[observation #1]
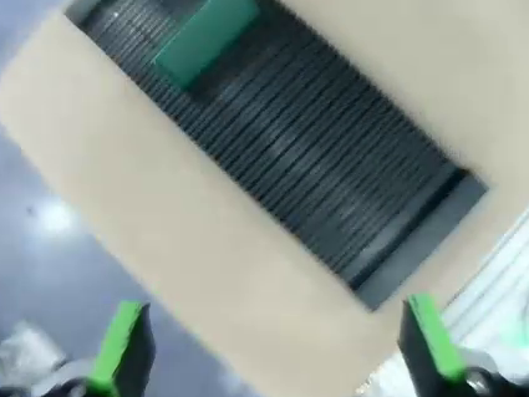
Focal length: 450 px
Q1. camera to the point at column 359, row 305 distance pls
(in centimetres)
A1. About 47.6 centimeters.

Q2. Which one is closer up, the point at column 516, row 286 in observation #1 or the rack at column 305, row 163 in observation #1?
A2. The rack at column 305, row 163 in observation #1 is closest.

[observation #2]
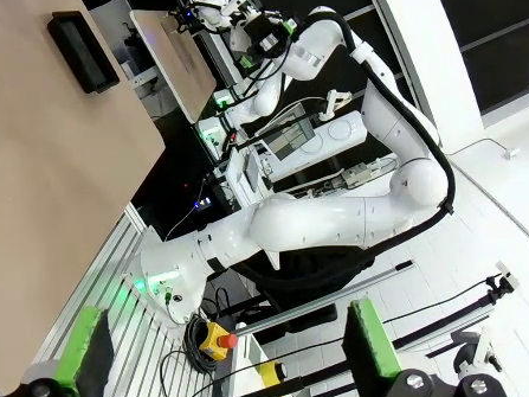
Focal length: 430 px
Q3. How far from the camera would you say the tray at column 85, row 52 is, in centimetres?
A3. The depth is 80.9 centimeters.

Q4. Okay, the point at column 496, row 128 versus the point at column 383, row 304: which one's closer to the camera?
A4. The point at column 383, row 304 is closer to the camera.

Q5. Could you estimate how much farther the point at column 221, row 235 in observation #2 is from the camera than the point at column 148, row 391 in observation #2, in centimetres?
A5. 17.0 centimeters more distance.

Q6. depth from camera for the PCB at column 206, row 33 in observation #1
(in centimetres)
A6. 42.8 centimeters.

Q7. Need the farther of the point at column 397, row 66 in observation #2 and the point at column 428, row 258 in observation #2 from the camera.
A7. The point at column 397, row 66 in observation #2 is deeper.

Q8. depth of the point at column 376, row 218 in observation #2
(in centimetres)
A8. Estimated at 88.3 centimeters.

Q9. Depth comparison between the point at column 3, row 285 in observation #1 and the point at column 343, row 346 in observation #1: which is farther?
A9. That would be the point at column 3, row 285 in observation #1.

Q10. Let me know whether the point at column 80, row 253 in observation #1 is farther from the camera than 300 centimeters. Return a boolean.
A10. False

